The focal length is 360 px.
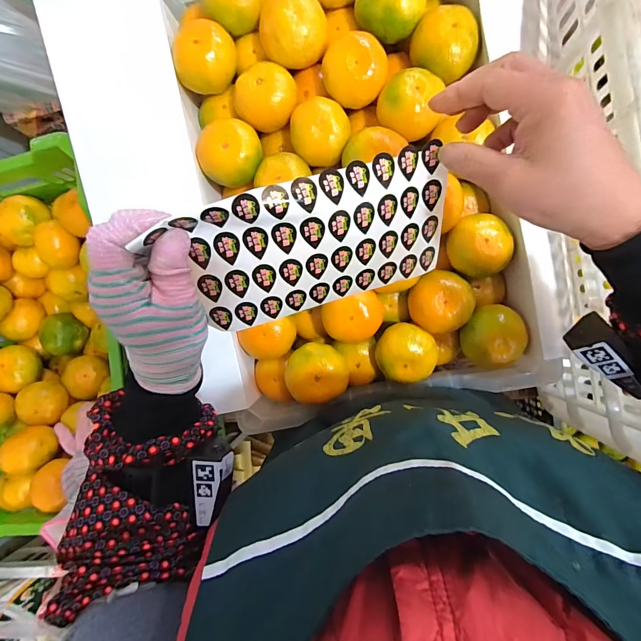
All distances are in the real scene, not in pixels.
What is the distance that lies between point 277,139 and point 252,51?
9.4 centimetres

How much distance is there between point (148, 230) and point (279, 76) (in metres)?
0.264

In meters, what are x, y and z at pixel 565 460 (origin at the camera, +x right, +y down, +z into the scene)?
(0.148, 0.084, 0.216)

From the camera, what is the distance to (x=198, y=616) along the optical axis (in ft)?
0.596

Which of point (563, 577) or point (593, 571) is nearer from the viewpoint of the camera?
point (563, 577)

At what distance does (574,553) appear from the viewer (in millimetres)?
160

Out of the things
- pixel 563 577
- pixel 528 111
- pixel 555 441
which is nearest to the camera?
pixel 563 577

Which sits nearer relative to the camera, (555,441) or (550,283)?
(555,441)

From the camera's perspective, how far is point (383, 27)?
0.360 meters

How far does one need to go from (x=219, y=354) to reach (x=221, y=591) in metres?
0.243

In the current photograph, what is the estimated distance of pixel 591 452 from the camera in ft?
0.741

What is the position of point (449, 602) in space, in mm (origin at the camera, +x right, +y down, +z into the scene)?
(49, 108, 137)

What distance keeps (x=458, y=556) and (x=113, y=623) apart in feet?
0.781

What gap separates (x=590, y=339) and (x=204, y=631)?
29.2cm

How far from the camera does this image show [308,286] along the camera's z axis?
282 mm

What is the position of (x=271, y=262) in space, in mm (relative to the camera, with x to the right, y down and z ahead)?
(-36, -42, 260)

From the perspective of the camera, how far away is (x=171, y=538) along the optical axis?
286mm

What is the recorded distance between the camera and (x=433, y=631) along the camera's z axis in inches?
5.06

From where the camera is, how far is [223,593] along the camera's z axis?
187 mm

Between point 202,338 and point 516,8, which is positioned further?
point 516,8

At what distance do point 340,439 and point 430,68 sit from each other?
1.218 ft

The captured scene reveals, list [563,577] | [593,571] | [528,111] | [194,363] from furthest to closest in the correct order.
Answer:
[194,363], [528,111], [593,571], [563,577]

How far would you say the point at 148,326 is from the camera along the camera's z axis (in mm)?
235
